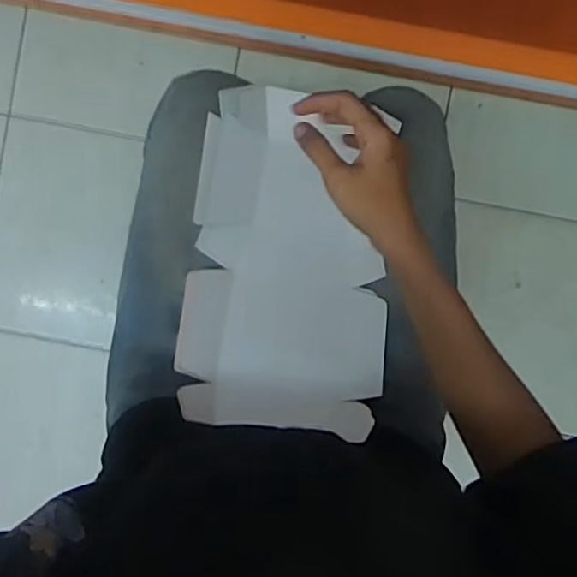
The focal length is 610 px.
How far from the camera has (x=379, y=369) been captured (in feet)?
1.75

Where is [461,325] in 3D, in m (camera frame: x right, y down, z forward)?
(0.128, 0.027, 0.449)

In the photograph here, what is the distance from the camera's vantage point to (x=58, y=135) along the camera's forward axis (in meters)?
1.11

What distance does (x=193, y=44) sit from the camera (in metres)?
1.09

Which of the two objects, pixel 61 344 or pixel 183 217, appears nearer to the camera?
pixel 183 217

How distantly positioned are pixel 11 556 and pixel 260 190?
15.06 inches

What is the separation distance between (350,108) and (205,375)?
0.818 feet

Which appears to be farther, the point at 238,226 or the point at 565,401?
the point at 565,401

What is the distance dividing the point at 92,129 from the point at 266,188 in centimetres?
65.3

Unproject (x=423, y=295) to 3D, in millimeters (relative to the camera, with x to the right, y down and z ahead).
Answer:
(100, 5, 451)

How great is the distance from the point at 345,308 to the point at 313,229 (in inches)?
3.30

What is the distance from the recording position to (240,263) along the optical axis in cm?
56.7

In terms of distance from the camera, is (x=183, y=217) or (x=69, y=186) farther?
(x=69, y=186)

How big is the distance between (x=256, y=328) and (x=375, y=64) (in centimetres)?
58.3

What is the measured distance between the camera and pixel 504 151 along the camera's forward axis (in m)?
1.09

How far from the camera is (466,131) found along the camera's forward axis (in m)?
1.08

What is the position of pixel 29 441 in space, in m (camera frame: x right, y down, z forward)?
(-0.463, 0.273, 1.089)

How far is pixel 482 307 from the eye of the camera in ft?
3.58

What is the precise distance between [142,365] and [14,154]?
0.72 metres

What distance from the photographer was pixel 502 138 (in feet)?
3.56

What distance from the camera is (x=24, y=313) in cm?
111.7
